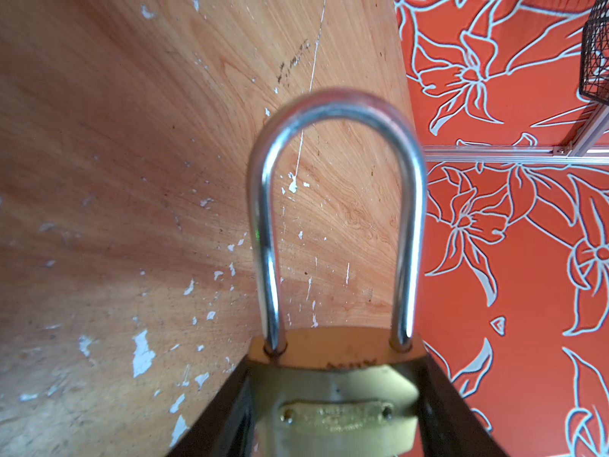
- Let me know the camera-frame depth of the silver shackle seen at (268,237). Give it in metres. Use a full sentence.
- Looking through the camera, the silver shackle seen at (268,237) is about 0.072 m away.
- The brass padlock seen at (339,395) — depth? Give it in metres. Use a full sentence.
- The z-distance from the camera to the brass padlock seen at (339,395) is 0.075 m.
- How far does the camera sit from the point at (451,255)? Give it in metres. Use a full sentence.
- From where the picture was taken, the point at (451,255) is about 0.691 m away.
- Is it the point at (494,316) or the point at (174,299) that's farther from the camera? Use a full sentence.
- For the point at (494,316) versus the point at (174,299), the deeper object is the point at (494,316).
